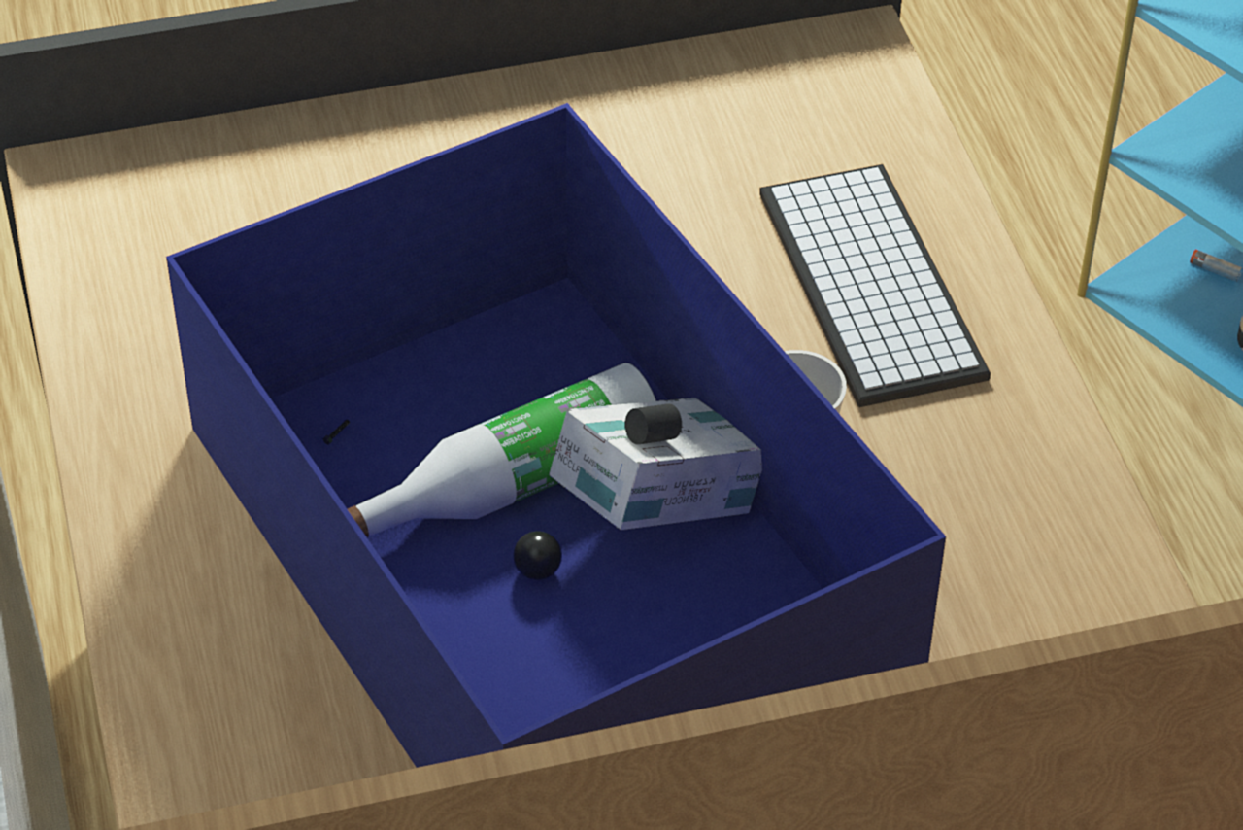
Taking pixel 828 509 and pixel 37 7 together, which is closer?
pixel 828 509

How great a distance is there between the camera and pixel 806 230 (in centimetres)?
277.3

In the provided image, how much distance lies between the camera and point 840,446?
2.34 m

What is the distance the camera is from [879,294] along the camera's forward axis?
271.7 cm

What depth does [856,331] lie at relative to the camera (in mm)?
2680

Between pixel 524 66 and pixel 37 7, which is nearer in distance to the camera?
pixel 524 66

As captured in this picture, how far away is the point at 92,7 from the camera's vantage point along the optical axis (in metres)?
4.31

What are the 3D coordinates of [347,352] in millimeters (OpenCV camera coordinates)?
(-256, -58, 2649)

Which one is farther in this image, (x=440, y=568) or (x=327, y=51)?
(x=327, y=51)

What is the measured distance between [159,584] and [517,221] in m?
0.48

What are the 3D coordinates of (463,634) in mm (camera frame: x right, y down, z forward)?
(-136, 189, 2448)

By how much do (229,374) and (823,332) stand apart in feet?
1.97

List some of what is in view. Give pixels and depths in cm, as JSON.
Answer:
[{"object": "ball", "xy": [537, 555], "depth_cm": 245.9}, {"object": "box", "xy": [656, 470], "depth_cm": 241.4}]

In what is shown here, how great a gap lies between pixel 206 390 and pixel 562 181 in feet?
1.30

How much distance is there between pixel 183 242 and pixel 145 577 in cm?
42.4

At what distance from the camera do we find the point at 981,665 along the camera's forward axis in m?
1.90

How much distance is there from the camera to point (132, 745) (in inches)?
93.27

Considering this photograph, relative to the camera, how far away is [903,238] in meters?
2.77
